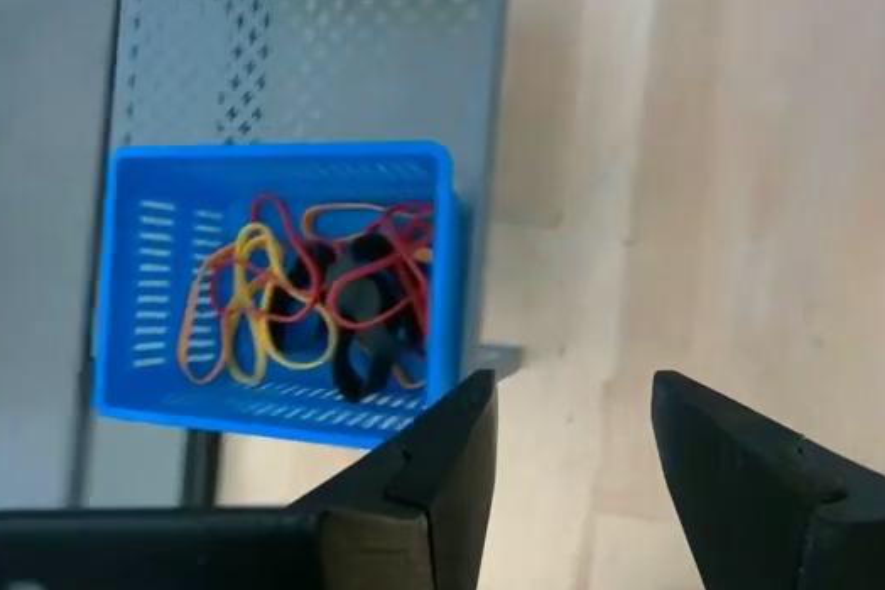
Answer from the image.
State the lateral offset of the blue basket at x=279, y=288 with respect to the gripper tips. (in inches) left by 4.8 in
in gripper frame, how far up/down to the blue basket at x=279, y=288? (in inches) down by 1.1 in
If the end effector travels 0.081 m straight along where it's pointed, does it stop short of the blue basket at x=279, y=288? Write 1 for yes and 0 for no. 1
